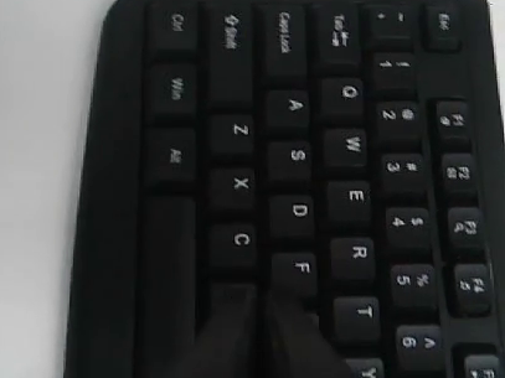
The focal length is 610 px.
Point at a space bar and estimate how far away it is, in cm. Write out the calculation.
Location: (168, 257)
Edge pixels: (142, 295), (195, 297)
Apparent size = √((195 − 142)² + (297 − 295)²) = 53 px
True size ≈ 1.7 cm
Depth = focal length × true size ÷ apparent size = 610 × 1.7 ÷ 53 = 19.6 cm
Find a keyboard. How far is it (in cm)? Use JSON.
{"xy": [303, 144], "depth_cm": 20.3}
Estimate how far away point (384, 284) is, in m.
0.195
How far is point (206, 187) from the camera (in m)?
0.198
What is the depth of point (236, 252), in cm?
19.2
